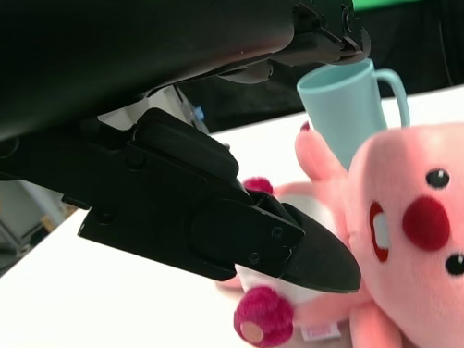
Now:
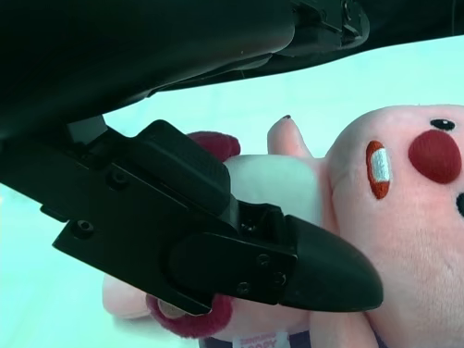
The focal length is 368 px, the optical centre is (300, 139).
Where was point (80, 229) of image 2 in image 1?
on the gripper
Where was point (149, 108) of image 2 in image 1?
[422, 107]
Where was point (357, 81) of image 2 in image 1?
out of view
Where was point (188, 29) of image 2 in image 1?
on the gripper
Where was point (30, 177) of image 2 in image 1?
on the gripper
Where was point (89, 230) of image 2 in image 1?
on the gripper
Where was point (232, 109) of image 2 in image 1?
out of view
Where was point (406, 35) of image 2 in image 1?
out of view
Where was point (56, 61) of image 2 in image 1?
on the gripper
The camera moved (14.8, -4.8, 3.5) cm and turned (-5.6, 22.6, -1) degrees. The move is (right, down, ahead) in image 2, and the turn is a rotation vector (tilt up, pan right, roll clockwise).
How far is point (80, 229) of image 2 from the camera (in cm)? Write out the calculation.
In image 1: it moves with the camera, so can't triangulate
Depth ≈ 7.7 cm
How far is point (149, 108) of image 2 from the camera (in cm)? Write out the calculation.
In image 1: (422, 107)
Lens distortion: small
Corrected for the turn = (422, 107) rotated by (5.6, -22.6, 1) degrees = (274, 73)
Shift in x = 274 - 149 = 125 px
Pixels from centre = 274 - 300 = -26 px
Depth = (focal length · move right - pixels from centre · move ahead) / shift = (368 · 14.8 - (-26) · 3.5) / 125 = (5446.4 - (-91)) / 125 = 5537.4 / 125 = 44.3 cm
